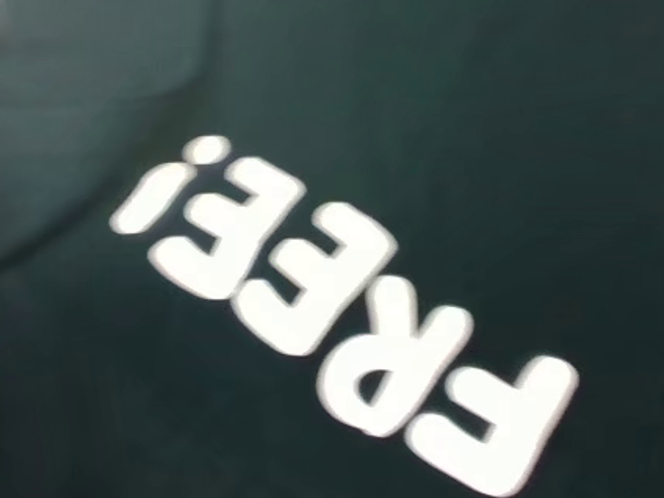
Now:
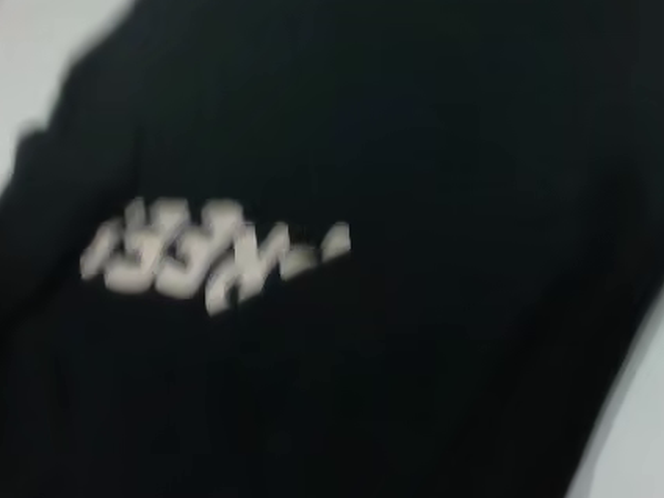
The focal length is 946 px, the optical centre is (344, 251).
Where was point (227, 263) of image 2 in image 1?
[360, 329]
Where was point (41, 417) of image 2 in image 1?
[45, 481]
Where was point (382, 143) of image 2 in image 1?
[636, 216]
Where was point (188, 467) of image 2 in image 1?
out of view
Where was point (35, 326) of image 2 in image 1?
[40, 299]
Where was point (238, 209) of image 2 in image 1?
[381, 230]
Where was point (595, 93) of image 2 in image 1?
out of view
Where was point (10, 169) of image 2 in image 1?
out of view
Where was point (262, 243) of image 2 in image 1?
[418, 320]
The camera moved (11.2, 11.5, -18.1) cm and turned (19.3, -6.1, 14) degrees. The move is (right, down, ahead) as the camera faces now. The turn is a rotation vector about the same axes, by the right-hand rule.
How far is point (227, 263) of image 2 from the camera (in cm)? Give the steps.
Match in image 1: (360, 329)
Lens distortion: small
Without the rotation = (360, 329) rotated by (-19.3, 6.1, -14) degrees = (529, 651)
Disparity in y = 651 − 263 = 388 px
Pixels from centre = 651 − 251 = 400 px
Depth = (focal length × move down − pixels from centre × move ahead) ÷ disparity = (946 × 11.5 − 400 × (-18.1)) ÷ 388 = (10879 − (-7240)) ÷ 388 = 18119 ÷ 388 = 46.7 cm
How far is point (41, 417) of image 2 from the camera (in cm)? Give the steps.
Match in image 1: (45, 481)
Lens distortion: small
Without the rotation = (45, 481) rotated by (-19.3, 6.1, -14) degrees = (227, 917)
Disparity in y = 917 − 417 = 500 px
Pixels from centre = 917 − 251 = 666 px
Depth = (focal length × move down − pixels from centre × move ahead) ÷ disparity = (946 × 11.5 − 666 × (-18.1)) ÷ 500 = (10879 − (-12054.6)) ÷ 500 = 22933.6 ÷ 500 = 45.9 cm
